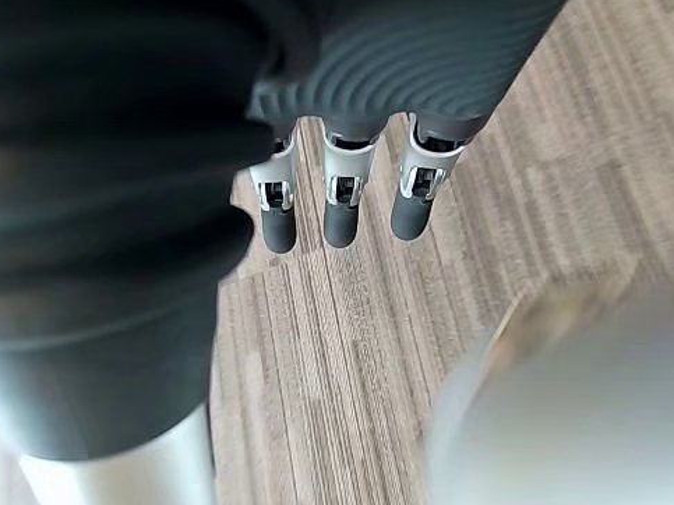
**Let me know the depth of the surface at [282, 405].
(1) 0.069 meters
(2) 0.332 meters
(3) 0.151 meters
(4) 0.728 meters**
4

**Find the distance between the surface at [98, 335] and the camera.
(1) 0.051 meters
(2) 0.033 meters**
1

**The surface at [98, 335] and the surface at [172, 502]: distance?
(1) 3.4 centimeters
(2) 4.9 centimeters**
1

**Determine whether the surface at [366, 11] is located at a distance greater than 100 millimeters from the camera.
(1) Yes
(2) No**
2

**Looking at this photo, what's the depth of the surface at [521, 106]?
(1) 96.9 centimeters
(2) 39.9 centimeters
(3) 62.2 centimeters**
3

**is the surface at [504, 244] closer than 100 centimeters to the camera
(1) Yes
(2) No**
1

